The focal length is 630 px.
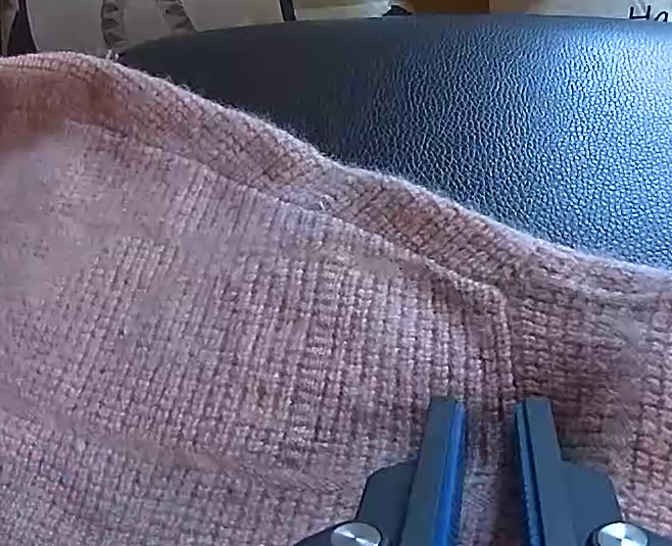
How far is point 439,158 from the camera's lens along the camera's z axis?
17.7 centimetres

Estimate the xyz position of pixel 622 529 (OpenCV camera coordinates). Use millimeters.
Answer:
(36, 35, 72)

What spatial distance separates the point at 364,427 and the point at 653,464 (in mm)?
54

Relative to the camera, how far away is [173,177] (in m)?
0.171

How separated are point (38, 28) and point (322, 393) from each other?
0.686 m

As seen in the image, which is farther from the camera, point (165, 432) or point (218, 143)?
point (218, 143)

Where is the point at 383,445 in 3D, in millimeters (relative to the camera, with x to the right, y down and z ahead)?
(8, 32, 116)

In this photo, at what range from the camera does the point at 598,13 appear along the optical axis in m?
0.494

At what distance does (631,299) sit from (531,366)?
1.03 inches

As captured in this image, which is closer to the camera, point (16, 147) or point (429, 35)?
point (16, 147)

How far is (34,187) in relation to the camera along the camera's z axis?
18.0 centimetres

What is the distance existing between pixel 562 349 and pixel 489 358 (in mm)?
15

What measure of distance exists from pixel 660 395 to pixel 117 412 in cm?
11.0

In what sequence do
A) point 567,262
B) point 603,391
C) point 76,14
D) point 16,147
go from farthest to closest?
1. point 76,14
2. point 16,147
3. point 567,262
4. point 603,391

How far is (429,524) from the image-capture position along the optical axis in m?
0.080

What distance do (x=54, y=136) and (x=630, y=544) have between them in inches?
7.71

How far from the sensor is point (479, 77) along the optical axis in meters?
0.202

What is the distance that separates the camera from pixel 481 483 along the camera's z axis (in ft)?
0.353

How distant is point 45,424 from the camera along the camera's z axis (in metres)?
0.129

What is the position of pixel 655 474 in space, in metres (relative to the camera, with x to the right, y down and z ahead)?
(0.054, 0.036, 0.096)

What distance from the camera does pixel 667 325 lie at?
0.367 ft

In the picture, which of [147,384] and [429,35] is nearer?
[147,384]

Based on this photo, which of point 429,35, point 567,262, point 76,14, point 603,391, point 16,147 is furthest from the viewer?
point 76,14
